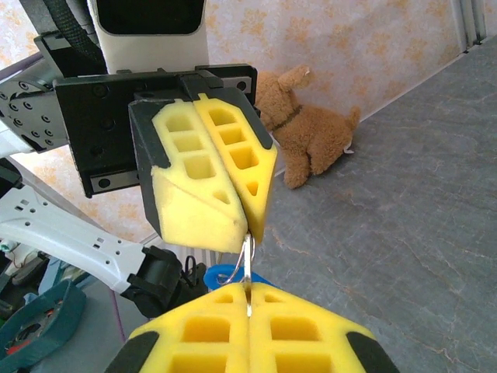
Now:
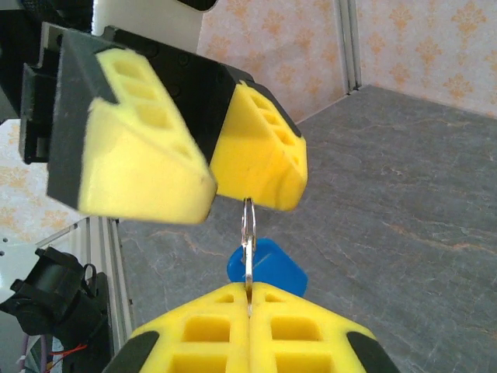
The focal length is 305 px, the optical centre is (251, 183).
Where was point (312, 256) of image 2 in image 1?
[406, 262]
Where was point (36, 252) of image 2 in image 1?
[142, 251]
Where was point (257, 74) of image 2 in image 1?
[343, 52]
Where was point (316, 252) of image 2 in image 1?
[411, 257]
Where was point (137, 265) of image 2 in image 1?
[230, 258]
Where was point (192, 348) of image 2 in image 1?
on the gripper
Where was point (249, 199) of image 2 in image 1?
moved
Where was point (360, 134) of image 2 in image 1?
[479, 105]
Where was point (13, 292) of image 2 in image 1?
[129, 284]
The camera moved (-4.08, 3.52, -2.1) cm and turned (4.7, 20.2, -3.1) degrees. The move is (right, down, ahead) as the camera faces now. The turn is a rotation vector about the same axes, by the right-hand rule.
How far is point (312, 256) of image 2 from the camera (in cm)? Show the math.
Same point in image 1: (406, 262)
Lens distortion: small
Without the rotation = (406, 262) rotated by (-4.7, -20.2, 3.1) degrees = (285, 285)
Parallax in y = 285 - 256 = 29 px
Pixels from centre = 285 - 183 = 102 px
Depth = (focal length · move down - pixels from centre · move ahead) / parallax = (305 · 3.52 - 102 · (-2.1)) / 29 = (1073.6 - (-214.2)) / 29 = 1287.8 / 29 = 44.4 cm
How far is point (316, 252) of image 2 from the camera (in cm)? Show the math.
Same point in image 1: (411, 257)
Lens distortion: small
Without the rotation = (411, 257) rotated by (-4.7, -20.2, 3.1) degrees = (289, 280)
Parallax in y = 280 - 252 = 28 px
Pixels from centre = 280 - 183 = 97 px
Depth = (focal length · move down - pixels from centre · move ahead) / parallax = (305 · 3.52 - 97 · (-2.1)) / 28 = (1073.6 - (-203.7)) / 28 = 1277.3 / 28 = 45.6 cm
